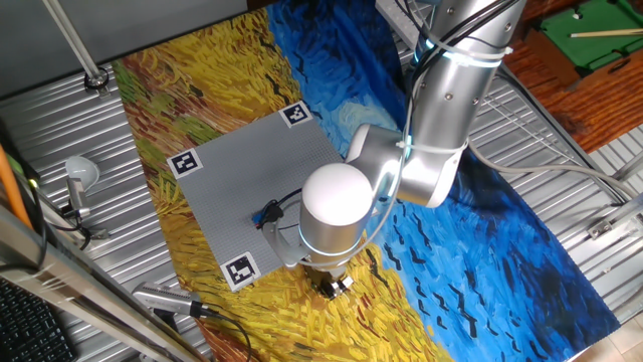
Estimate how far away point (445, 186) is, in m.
0.674
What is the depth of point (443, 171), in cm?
66.5
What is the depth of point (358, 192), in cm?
58.1
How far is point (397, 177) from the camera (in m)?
0.680
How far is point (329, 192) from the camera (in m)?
0.578
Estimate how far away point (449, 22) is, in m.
0.571
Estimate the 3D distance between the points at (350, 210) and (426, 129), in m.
0.167
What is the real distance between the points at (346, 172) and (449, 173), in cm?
17.1
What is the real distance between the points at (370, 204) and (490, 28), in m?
0.257
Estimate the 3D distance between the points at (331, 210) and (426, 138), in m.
0.180
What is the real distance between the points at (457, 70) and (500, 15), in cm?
7.9
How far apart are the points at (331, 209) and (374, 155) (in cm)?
12.9
